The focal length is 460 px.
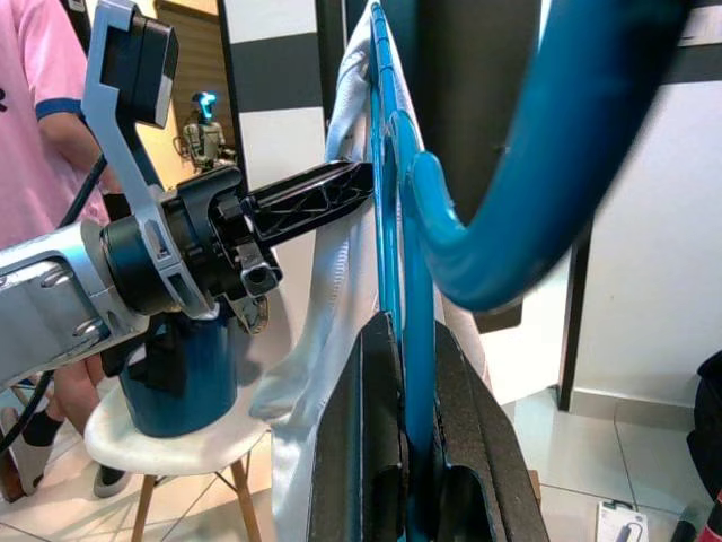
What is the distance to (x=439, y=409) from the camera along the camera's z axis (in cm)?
7.2

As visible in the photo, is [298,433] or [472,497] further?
[298,433]

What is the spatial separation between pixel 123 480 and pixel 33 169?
0.813 meters

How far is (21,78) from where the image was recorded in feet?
2.968

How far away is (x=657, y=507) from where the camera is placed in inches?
41.31

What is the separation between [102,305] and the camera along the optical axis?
19.6 centimetres

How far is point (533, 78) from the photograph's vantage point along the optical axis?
0.057 metres

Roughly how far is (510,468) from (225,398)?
0.960 metres

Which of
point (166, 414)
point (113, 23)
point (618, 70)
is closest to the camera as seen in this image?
point (618, 70)

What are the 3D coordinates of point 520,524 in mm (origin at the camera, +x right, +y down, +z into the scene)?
(22, 35, 61)

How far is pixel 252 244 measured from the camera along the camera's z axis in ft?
0.683

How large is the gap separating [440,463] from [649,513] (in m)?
1.287

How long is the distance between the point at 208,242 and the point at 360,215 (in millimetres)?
69

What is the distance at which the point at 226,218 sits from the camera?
207 mm

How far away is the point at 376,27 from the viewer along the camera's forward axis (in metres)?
0.142

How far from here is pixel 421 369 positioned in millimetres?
70

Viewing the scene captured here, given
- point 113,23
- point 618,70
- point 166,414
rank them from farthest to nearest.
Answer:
point 166,414 → point 113,23 → point 618,70

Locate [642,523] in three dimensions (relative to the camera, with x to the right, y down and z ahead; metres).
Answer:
(0.623, 0.569, 0.998)

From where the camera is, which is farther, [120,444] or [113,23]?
[120,444]

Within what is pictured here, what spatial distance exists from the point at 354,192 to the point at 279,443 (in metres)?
0.116

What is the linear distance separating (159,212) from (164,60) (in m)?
0.063

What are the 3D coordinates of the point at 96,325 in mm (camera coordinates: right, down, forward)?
(-115, 27, 198)
